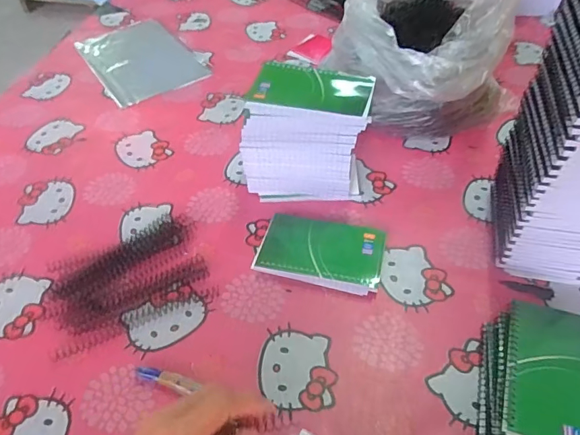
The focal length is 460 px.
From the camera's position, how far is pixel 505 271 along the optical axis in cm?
52.5

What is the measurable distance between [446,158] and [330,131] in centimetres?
22.5

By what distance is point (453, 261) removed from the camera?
1.749 feet

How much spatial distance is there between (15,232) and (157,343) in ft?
0.859

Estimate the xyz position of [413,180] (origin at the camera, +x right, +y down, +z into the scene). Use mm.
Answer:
(167, -50, 626)

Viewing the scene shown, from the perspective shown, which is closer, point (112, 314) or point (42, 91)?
point (112, 314)

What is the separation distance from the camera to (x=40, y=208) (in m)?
0.611

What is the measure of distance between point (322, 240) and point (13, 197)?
42.0cm

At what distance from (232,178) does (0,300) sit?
1.015ft

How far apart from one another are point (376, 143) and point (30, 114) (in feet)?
1.836

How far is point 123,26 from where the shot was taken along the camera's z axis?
3.190ft

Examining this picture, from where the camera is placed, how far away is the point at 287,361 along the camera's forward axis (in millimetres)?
458

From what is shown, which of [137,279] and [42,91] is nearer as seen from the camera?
[137,279]

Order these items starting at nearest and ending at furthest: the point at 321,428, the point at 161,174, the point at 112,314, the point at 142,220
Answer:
the point at 321,428 → the point at 112,314 → the point at 142,220 → the point at 161,174

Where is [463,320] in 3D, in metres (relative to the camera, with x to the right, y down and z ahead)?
(0.180, 0.107, 0.482)

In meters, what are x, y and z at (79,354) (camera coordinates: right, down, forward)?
(-0.212, 0.138, 0.468)

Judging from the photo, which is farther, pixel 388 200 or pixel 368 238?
pixel 388 200

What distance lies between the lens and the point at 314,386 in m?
0.441

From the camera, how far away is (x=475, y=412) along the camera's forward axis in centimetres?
41.8

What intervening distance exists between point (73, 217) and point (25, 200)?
81 millimetres

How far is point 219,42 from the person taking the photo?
2.954 ft

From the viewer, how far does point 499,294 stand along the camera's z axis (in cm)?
50.2

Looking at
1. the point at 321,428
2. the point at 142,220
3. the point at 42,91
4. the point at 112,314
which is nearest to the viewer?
the point at 321,428
